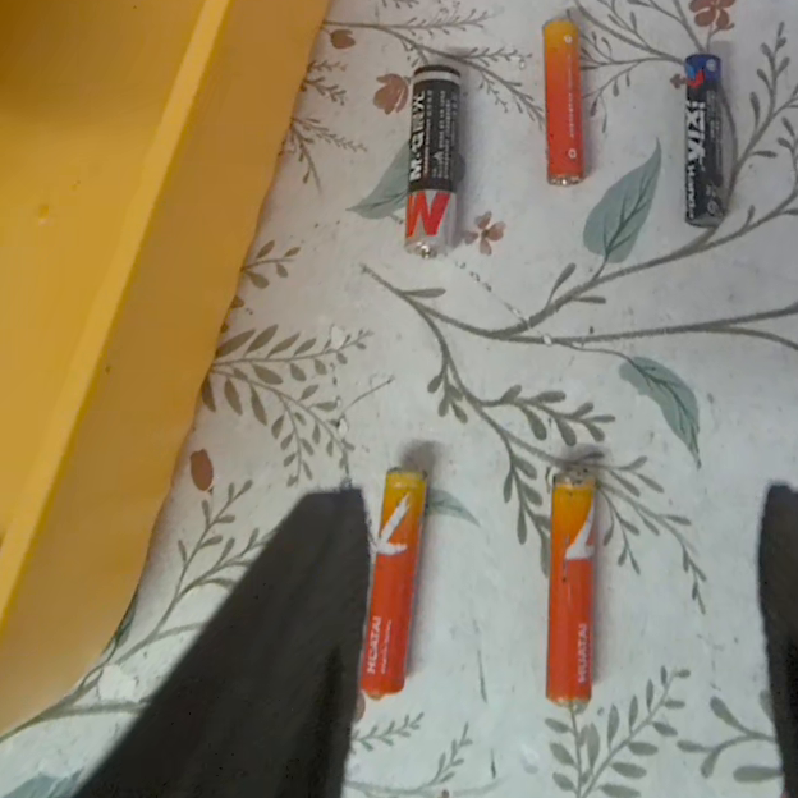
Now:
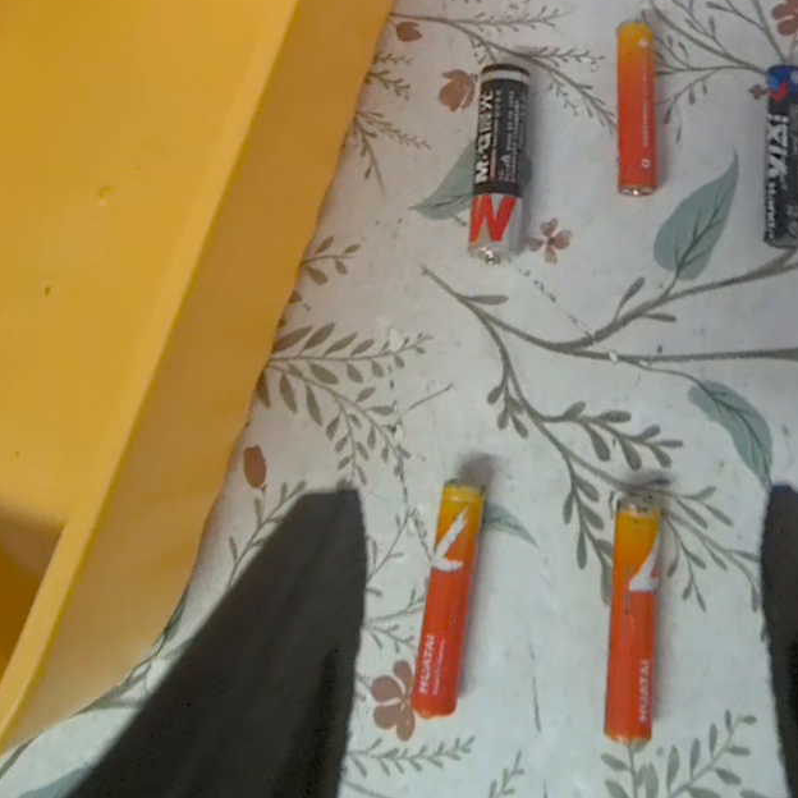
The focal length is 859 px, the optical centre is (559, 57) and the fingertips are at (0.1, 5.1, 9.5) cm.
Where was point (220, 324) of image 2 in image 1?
[161, 330]
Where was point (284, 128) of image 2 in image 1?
[218, 135]
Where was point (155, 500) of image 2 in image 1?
[97, 508]
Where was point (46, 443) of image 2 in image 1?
out of view
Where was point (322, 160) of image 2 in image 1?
[261, 167]
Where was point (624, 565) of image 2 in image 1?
[561, 536]
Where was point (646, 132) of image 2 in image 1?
[573, 124]
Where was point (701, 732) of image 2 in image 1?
[638, 689]
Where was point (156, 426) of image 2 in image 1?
[95, 434]
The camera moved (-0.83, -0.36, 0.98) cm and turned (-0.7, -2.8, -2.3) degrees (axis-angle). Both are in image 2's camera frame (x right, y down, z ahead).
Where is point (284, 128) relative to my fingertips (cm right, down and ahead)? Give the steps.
Same point in image 1: (218, 135)
Lens distortion: small
With the camera's turn undone = (218, 135) rotated by (0.7, 2.8, 2.3) degrees = (263, 110)
Shift in x = 263 - 284 = -21 px
Pixels from centre = 263 - 559 = -296 px
Depth = (focal length · move right - pixels from centre · move ahead) / shift = (859 · (-0.83) - (-296) · 0.98) / (-21) = (-712.97 - (-290.08)) / (-21) = -422.89 / (-21) = 20.1 cm
Right of the camera ≈ -6.4 cm
Down from the camera ≈ 1.5 cm
Offset = (right, down, depth) - fingertips = (-6.4, 1.5, 20.1) - (0.1, 5.1, 9.5) = (-6.5, -3.6, 10.6) cm
Is that point where the fingertips would close? no
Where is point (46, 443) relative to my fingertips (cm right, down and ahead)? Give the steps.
Same point in image 1: out of view, so can't triangulate
Estimated depth ≈ 23.7 cm
Right of the camera ≈ -14.2 cm
Down from the camera ≈ 9.9 cm
Offset = (right, down, depth) - fingertips = (-14.2, 9.9, 23.7) - (0.1, 5.1, 9.5) = (-14.3, 4.8, 14.2) cm
Is that point where the fingertips would close? no
